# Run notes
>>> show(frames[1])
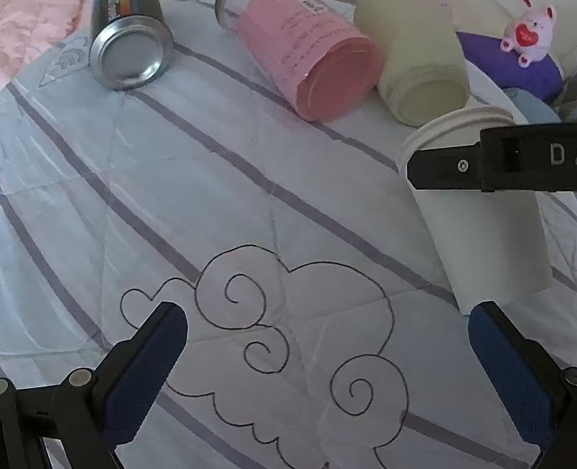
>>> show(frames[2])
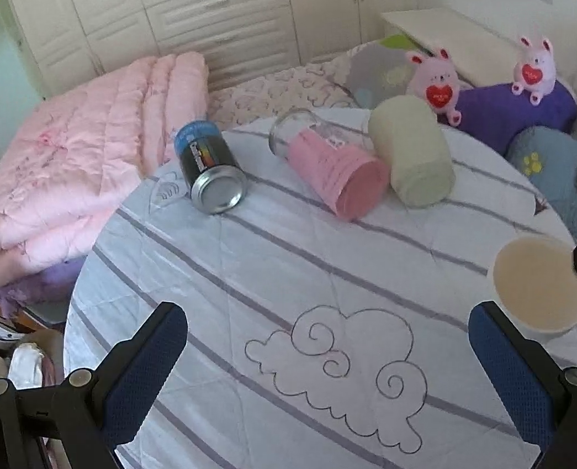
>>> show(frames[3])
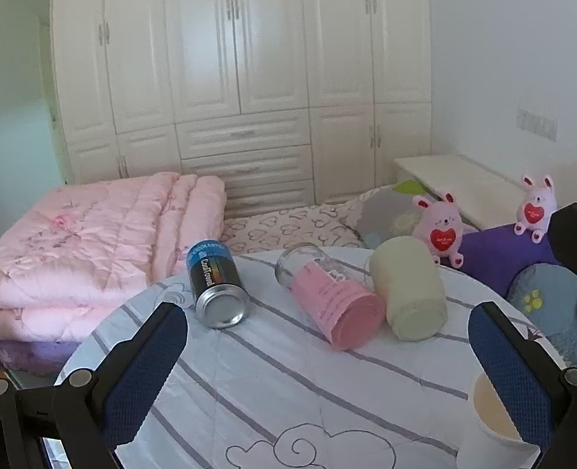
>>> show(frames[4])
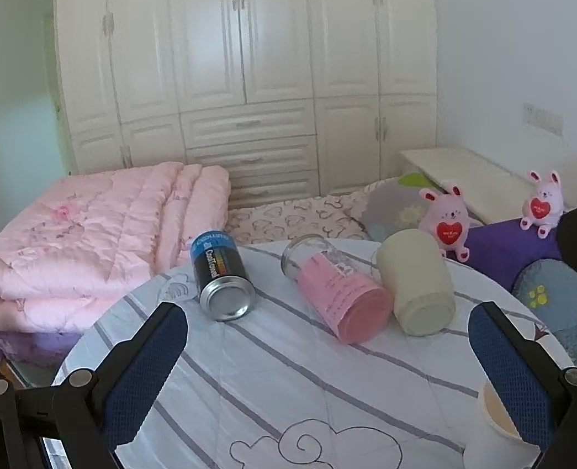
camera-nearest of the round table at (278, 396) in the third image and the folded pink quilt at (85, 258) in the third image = round table
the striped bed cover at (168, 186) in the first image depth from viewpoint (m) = 0.18
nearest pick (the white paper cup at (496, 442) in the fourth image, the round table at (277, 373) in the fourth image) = white paper cup
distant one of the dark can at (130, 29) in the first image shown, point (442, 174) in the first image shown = dark can at (130, 29) in the first image shown
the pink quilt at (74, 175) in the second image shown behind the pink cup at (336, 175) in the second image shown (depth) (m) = 0.48
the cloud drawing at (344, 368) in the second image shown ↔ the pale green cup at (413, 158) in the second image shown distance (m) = 0.19
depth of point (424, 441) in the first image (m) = 0.13
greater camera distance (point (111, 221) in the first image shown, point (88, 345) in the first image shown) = point (111, 221) in the first image shown
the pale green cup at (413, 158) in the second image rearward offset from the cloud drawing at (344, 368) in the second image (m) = 0.05
